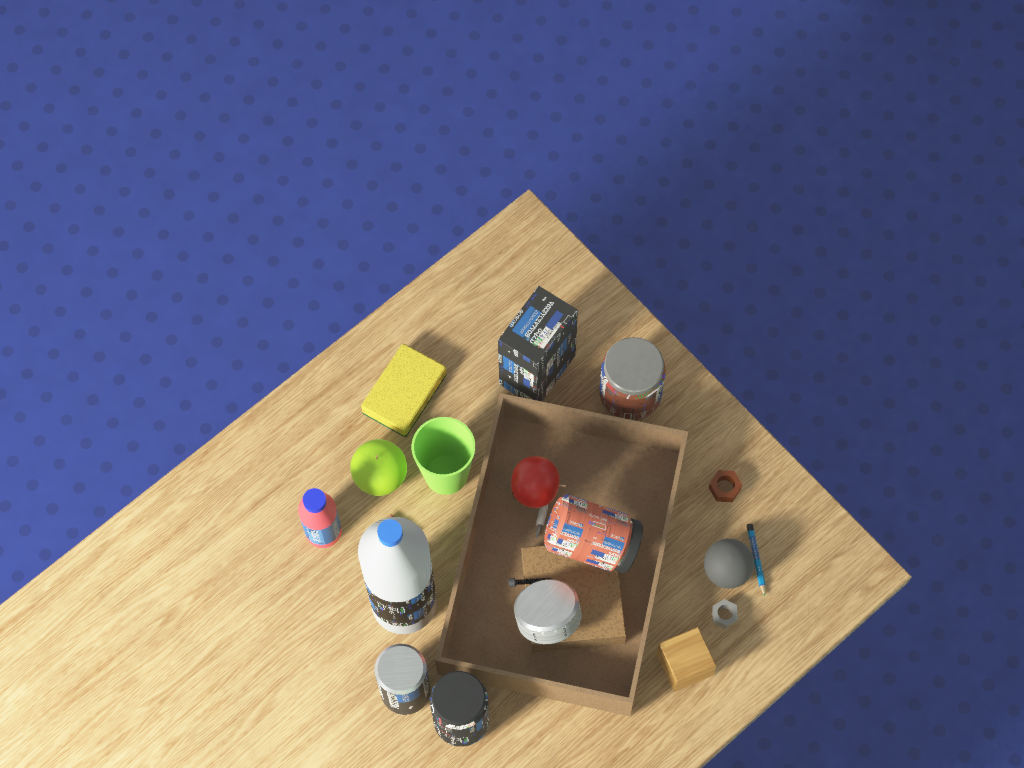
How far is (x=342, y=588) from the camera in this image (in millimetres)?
2789

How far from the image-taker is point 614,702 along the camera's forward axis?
8.755 ft

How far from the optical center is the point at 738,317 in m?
3.751

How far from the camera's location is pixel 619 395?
2796 mm

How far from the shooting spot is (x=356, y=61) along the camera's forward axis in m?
3.956

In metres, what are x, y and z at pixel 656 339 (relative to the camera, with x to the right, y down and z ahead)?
(0.204, -0.063, 2.921)

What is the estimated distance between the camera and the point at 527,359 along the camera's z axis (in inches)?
107.92

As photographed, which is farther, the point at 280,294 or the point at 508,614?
the point at 280,294

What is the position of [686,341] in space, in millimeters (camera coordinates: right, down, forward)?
(314, -77, 3734)

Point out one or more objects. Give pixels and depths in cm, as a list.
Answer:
- jar (593, 534): 267.8 cm

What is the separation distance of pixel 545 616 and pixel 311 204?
4.580 feet

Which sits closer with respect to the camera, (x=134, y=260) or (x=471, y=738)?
(x=471, y=738)

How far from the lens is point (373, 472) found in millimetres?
2779

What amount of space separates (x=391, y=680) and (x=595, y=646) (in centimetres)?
29.7

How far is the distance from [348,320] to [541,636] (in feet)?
4.005

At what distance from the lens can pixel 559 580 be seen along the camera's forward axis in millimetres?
2744

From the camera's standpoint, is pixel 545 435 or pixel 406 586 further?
pixel 545 435

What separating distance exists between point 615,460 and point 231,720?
62.5cm
